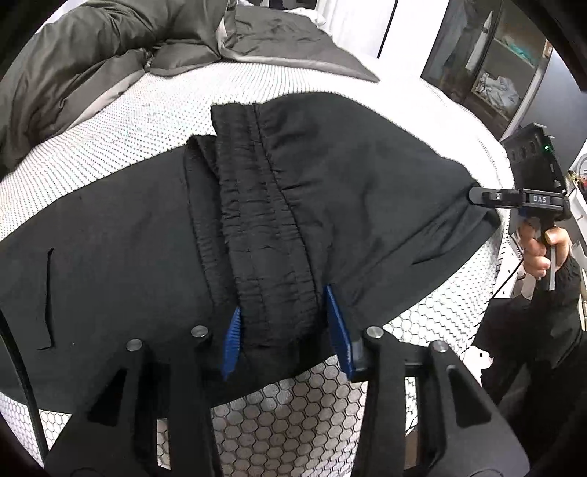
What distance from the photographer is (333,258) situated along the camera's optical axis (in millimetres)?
137

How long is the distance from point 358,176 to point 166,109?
326mm

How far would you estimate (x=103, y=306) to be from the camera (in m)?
0.108

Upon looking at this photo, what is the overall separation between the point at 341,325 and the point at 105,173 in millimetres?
276

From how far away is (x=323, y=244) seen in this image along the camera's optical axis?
0.452ft

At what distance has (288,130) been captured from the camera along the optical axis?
0.174m

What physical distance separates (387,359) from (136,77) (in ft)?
2.276

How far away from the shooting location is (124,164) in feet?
0.659

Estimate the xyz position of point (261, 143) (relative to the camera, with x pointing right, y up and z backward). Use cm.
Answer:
(-2.0, 7.4, -16.9)

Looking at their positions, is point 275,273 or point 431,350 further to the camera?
point 275,273

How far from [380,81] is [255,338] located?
2.442 feet

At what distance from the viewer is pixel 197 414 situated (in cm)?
4.1

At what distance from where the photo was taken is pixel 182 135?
0.795 feet

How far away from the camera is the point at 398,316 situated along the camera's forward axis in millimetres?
140

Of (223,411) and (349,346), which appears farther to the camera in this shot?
(223,411)

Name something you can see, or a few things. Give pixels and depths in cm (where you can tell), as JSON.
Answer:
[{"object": "white honeycomb-pattern cover", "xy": [294, 411], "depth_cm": 10.4}, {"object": "dark grey duvet", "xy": [92, 62]}, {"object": "glass-door cabinet", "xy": [495, 66]}]

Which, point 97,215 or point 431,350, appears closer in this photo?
point 431,350

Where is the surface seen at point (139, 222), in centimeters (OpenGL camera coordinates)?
(-11.4, 1.1, -14.8)
